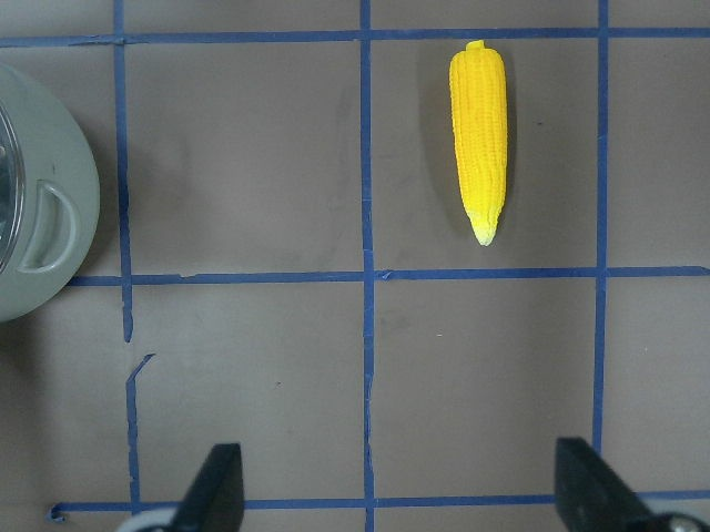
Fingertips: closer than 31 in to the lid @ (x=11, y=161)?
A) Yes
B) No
A) Yes
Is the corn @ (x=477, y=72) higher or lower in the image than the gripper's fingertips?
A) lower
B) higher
B) higher
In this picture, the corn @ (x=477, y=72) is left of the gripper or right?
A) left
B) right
B) right
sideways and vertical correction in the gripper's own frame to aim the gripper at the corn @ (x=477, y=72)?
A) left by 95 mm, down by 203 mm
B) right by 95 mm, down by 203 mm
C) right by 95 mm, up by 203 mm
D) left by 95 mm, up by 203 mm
C) right by 95 mm, up by 203 mm
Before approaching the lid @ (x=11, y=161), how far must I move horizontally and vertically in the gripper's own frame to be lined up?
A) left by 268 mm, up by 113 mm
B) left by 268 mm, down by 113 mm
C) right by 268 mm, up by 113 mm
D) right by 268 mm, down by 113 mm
A) left by 268 mm, up by 113 mm
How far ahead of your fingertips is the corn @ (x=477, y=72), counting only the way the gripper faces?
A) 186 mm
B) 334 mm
B) 334 mm
